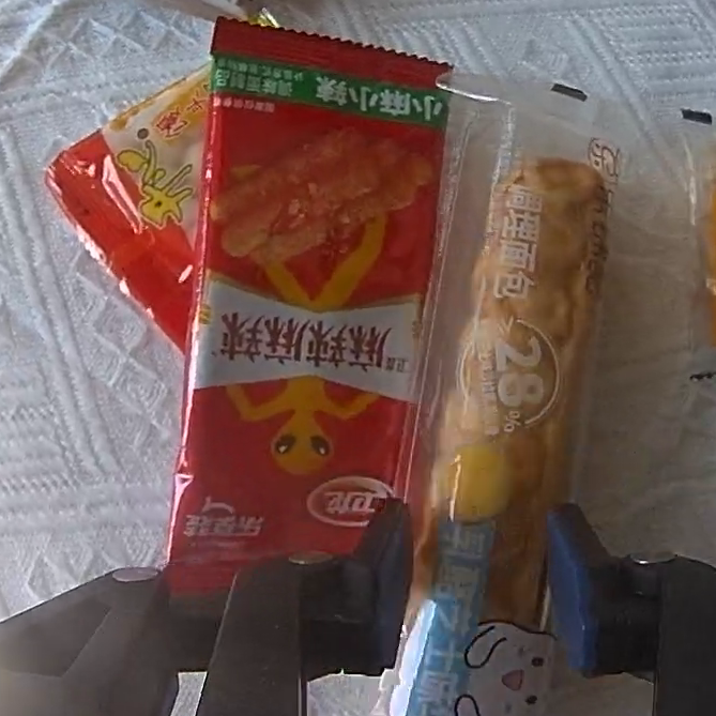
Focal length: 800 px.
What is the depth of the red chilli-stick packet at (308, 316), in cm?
18.8
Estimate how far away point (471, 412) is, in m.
0.17
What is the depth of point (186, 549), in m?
0.17
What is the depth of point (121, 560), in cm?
18.3
